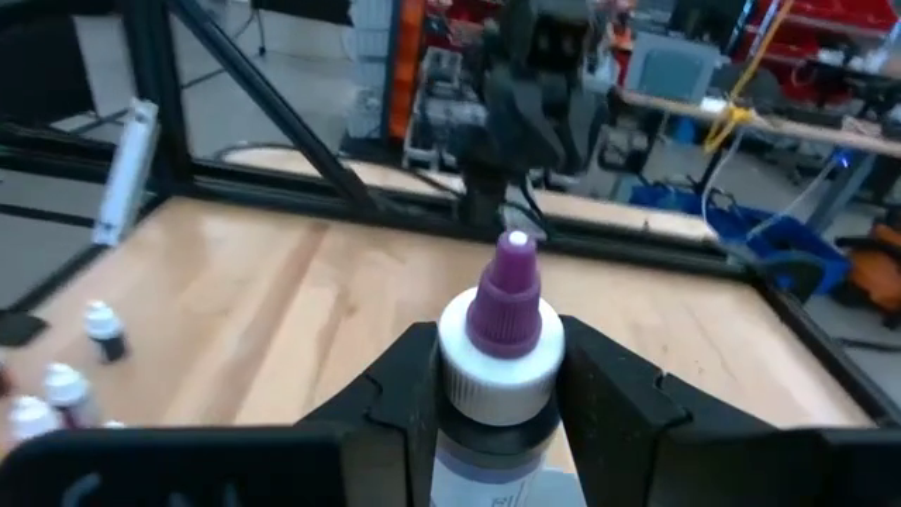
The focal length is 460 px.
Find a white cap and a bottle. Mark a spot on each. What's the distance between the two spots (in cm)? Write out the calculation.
White cap: at (102, 321), depth ≈ 31.2 cm
Bottle: at (66, 386), depth ≈ 26.4 cm
Gap in the image plane ≈ 3.5 cm
Depth gap = 31.2 - 26.4 = 4.8 cm
Straight-line distance = sqrt(gap in the image plane^2 + depth gap^2) = sqrt(3.5^2 + 4.8^2) = 5.9 cm
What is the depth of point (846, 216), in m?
2.893
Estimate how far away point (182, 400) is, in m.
0.314
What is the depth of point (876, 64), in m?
3.649
